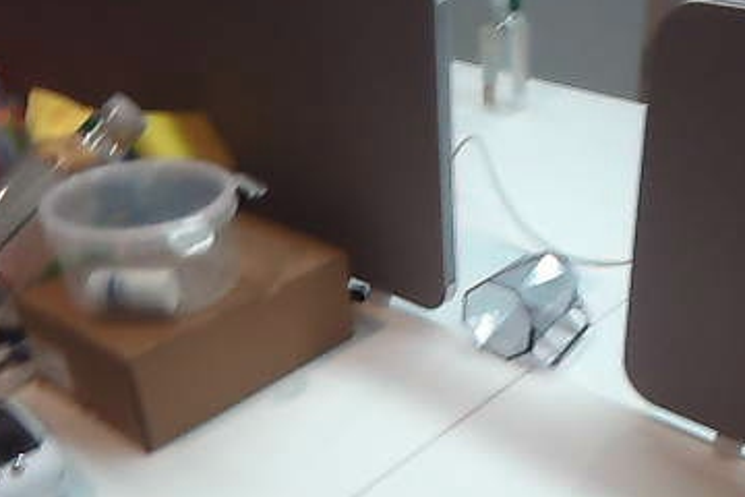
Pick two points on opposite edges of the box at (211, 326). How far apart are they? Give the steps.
Real size: about 26.9 cm
Edge pixels: (55, 381), (346, 280)
Size in pixels = sqrt((346 - 55)^2 + (381 - 280)^2) = 308 px
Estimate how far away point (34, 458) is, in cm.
68.2
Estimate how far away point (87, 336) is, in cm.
75.6
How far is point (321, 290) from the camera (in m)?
0.86
